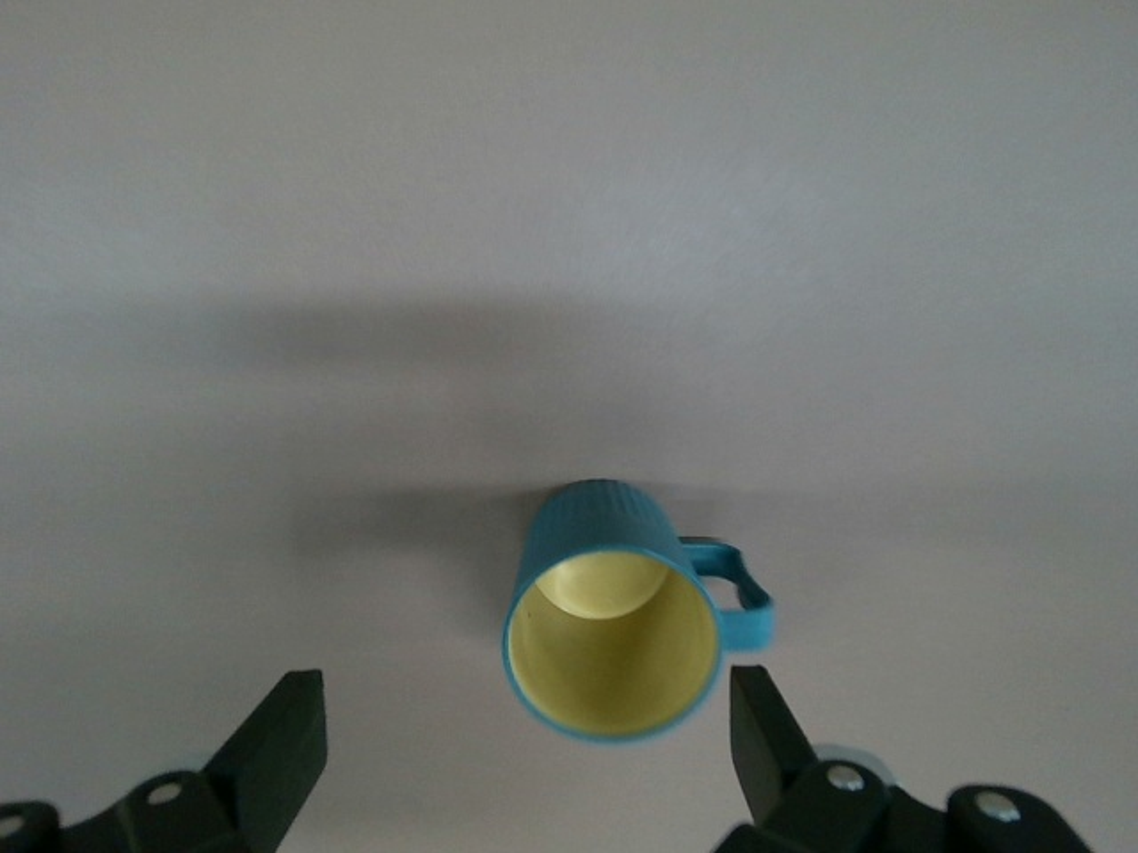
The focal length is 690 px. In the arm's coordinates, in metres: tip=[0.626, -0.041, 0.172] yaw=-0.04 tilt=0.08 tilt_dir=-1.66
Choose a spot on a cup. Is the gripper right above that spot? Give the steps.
Cup: pixel (616, 633)
Spot straight below the gripper: (549, 482)
Offset right in the image: about 0.032 m
Offset up in the image: about -0.073 m
Image right, in the arm's axes = (cos(yaw), sin(yaw)) = (cos(-0.04), sin(-0.04)) = (0.999, -0.040)
Image up, in the arm's axes = (-sin(yaw), cos(yaw)) = (0.040, 0.999)
Move = offset right * image right + offset up * image up = 0.032 * (0.999, -0.040) + (-0.073) * (0.040, 0.999) = (0.029, -0.074) m
Goal = tip + move = (0.626, -0.041) + (0.029, -0.074) = (0.655, -0.115) m
Length of the move = sqrt(0.029^2 + (-0.074)^2) = 0.079 m
Lined up (within 0.02 m)? 0.079 >= 0.02, so no
